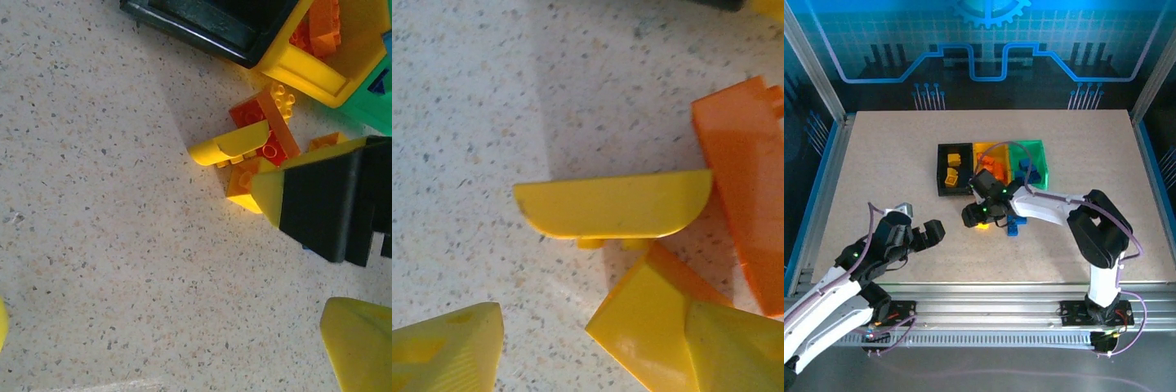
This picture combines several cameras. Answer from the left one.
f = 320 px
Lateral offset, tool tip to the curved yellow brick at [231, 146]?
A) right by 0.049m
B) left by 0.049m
A
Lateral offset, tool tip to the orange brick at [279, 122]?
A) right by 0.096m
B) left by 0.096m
A
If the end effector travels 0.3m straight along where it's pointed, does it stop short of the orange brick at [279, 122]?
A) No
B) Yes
A
